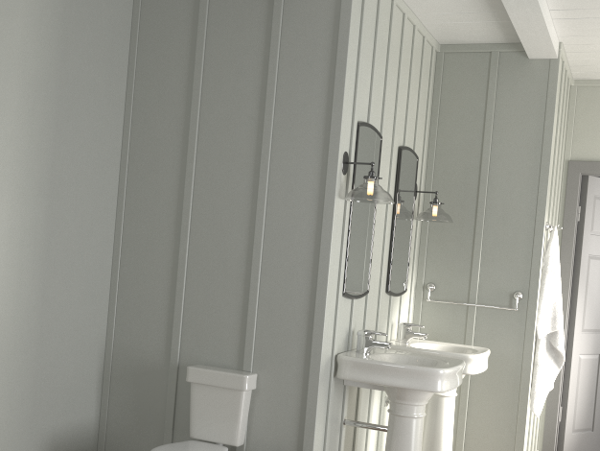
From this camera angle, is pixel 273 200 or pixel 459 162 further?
pixel 459 162

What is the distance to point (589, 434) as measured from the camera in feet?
20.9

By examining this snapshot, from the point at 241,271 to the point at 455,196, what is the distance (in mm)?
1959

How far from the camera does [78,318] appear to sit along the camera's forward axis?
4.08m

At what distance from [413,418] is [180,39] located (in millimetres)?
2191

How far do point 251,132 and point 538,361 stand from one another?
8.23 feet

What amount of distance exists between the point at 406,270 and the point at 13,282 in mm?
2471

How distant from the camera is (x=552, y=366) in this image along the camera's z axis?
5.42 metres

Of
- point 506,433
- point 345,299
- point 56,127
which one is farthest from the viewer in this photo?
point 506,433

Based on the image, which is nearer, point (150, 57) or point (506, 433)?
point (150, 57)

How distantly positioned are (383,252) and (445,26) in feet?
4.74

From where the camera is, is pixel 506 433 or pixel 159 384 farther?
pixel 506 433

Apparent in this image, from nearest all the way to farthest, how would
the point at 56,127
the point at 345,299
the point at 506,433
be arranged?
the point at 56,127 < the point at 345,299 < the point at 506,433

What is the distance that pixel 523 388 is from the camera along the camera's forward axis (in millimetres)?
5261

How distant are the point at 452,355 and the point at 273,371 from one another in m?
1.16

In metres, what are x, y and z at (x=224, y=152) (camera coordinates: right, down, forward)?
(-0.37, -0.36, 4.14)

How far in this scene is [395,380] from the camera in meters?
3.92

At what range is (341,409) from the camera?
4.25 meters

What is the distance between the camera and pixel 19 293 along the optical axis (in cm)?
367

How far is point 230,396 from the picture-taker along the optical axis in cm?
392

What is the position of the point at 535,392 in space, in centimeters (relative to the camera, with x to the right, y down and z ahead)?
(147, 105, 534)

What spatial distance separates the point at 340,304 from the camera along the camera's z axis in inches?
160

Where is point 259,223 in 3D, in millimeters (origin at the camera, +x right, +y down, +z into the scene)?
(-195, -10, 4034)
